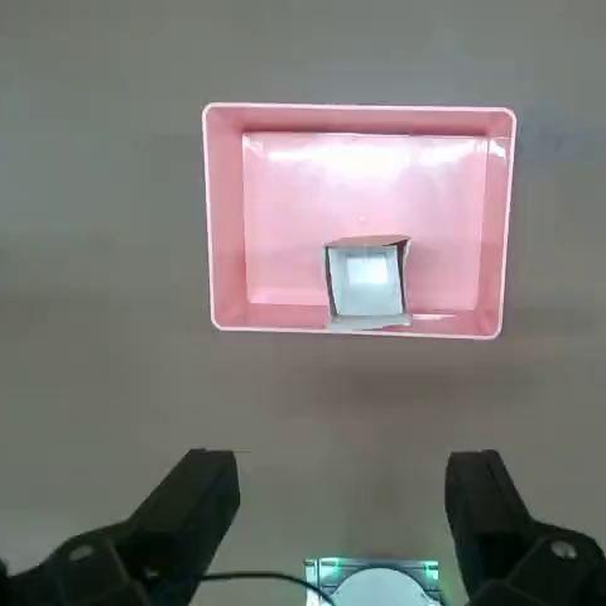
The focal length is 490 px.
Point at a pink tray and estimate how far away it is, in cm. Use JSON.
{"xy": [301, 177], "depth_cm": 60.5}
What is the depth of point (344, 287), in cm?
50.3
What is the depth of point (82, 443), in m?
0.698
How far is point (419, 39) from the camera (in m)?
0.567
